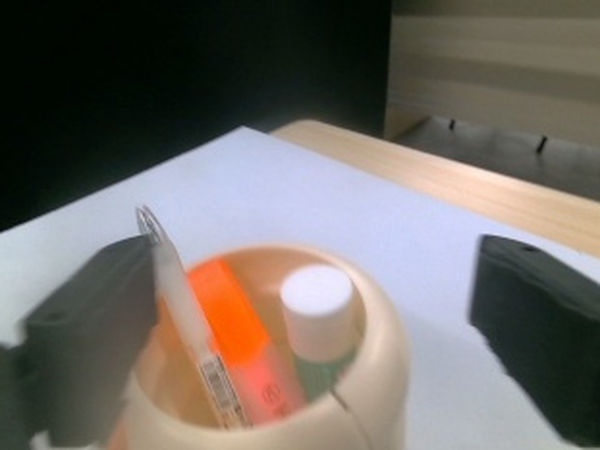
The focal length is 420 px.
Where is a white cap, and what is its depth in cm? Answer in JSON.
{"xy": [315, 288], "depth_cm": 14.5}
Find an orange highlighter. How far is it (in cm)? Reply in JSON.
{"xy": [265, 383], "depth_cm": 15.5}
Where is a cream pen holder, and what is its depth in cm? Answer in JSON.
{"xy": [348, 429], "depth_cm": 10.9}
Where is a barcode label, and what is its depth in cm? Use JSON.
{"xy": [213, 371], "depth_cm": 15.1}
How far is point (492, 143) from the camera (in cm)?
177.0
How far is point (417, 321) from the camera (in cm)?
24.9
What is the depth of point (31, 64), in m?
0.77
